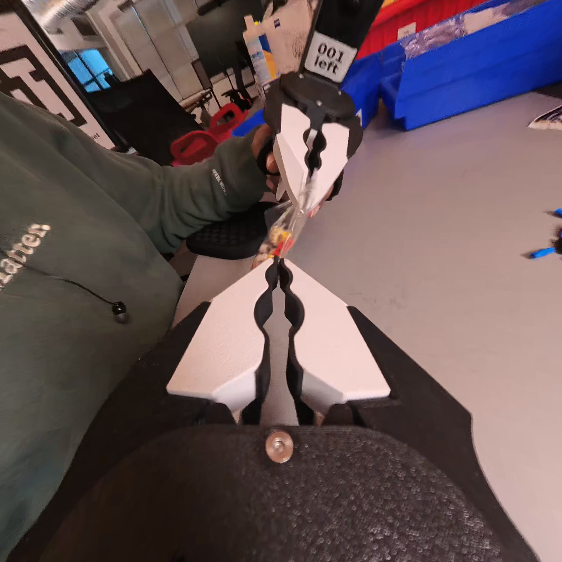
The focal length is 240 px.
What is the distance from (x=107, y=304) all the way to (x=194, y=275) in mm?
130

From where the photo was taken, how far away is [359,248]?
272mm

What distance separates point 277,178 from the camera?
0.850ft

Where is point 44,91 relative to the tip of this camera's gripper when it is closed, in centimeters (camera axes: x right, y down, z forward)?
(-54.0, -41.9, 38.6)

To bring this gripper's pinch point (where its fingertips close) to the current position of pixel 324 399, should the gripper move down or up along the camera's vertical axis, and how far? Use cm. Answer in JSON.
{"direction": "down", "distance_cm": 4.9}

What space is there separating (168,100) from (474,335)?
1427mm

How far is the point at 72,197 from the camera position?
0.892ft

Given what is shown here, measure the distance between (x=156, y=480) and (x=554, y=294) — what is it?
0.836 feet

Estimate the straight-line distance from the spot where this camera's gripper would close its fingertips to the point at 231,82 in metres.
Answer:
5.920

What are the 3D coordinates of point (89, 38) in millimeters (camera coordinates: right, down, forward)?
(-3947, -4990, 4858)

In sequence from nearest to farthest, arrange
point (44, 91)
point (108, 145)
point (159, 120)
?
point (44, 91) → point (108, 145) → point (159, 120)

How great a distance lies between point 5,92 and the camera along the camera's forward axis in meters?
0.494

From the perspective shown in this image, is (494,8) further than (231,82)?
No

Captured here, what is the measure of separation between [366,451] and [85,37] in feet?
26.209

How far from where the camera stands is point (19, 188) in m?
0.228

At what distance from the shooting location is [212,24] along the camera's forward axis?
4355 mm

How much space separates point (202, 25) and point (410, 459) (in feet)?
21.756

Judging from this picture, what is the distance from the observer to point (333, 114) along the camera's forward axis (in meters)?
0.209

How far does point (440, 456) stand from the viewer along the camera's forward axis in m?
0.052

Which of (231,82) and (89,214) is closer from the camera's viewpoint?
(89,214)

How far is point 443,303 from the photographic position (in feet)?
0.637

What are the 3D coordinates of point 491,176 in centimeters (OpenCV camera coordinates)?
(24.3, -12.0, 27.2)

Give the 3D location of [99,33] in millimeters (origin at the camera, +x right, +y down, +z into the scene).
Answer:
(-3746, -5107, 4872)

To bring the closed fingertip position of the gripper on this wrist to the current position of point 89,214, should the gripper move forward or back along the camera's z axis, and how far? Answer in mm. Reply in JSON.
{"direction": "forward", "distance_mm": 124}

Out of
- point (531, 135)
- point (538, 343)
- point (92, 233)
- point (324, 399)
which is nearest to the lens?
point (324, 399)

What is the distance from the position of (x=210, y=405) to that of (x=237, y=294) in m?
0.047

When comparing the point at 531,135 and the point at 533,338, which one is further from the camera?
the point at 531,135
